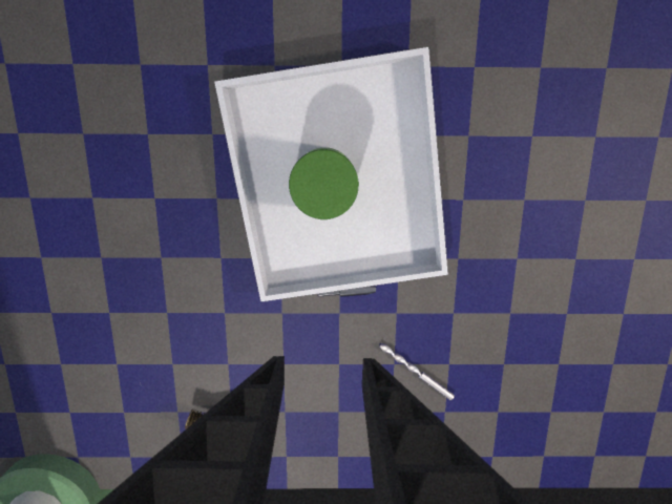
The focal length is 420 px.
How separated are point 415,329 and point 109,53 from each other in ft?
1.008

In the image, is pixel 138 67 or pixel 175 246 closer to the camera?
pixel 138 67

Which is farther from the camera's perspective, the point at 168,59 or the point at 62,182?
the point at 62,182

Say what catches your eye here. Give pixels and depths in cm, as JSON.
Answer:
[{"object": "plug", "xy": [351, 292], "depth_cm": 33.6}, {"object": "cylinder", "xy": [323, 184], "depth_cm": 27.5}, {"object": "tray", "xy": [383, 154], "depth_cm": 31.3}]

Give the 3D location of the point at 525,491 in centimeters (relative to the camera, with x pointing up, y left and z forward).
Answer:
(-44.2, -34.9, 78.2)

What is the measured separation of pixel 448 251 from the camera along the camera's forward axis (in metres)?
0.336

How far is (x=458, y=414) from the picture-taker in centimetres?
37.6

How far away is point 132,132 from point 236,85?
0.088m

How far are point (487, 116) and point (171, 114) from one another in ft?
0.752

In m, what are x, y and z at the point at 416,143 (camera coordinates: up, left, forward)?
(0.080, -0.059, 0.311)

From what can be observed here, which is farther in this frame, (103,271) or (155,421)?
(155,421)

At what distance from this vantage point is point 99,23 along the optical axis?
11.44 inches

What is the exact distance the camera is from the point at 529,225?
1.086ft

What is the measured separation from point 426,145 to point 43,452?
0.424m

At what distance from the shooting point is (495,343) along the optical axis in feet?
1.174

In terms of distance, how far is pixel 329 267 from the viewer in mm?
335

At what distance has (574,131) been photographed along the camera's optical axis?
12.31 inches

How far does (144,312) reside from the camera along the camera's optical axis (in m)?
0.347
